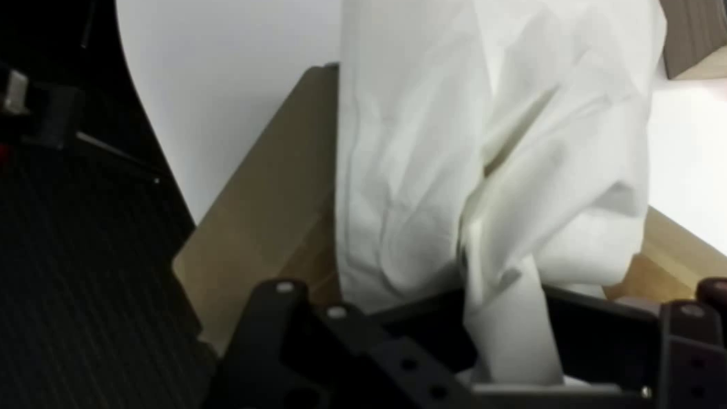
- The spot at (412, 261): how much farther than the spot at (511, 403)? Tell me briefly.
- The spot at (412, 261) sits 1.7 inches further back.
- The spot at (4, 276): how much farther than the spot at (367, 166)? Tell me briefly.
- The spot at (4, 276) sits 36.3 inches further back.
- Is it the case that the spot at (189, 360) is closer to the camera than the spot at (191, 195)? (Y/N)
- N
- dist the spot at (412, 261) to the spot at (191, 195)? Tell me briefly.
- roughly 5.8 inches
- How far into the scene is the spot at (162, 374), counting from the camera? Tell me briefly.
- Close to 39.8 inches.
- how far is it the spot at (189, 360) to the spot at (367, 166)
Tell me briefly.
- Straight line: 39.5 inches.
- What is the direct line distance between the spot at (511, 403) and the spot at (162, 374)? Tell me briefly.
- Best guess: 41.8 inches.
